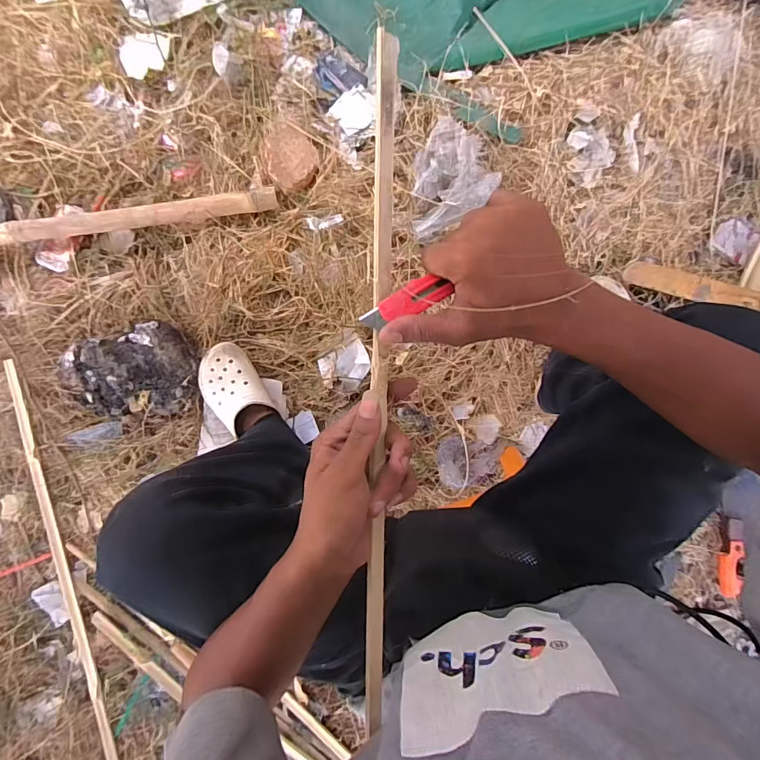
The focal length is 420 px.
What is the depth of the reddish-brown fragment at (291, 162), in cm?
78.8
